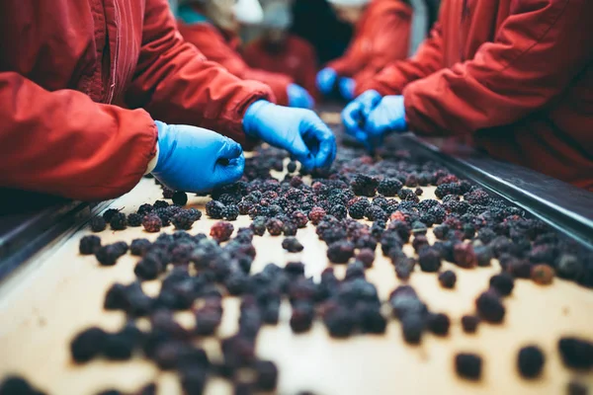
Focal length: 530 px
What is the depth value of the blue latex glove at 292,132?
Approximately 27.0in.
